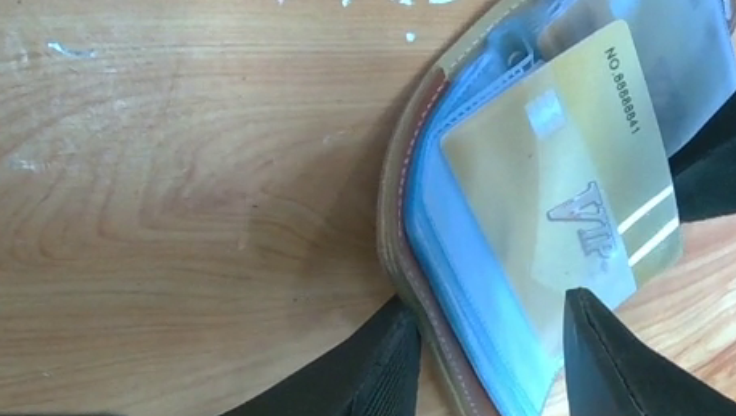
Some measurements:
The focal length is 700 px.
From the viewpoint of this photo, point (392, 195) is 15.4 centimeters away.
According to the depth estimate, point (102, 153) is 12.4 centimeters from the camera.
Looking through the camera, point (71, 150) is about 12.1 centimeters away.
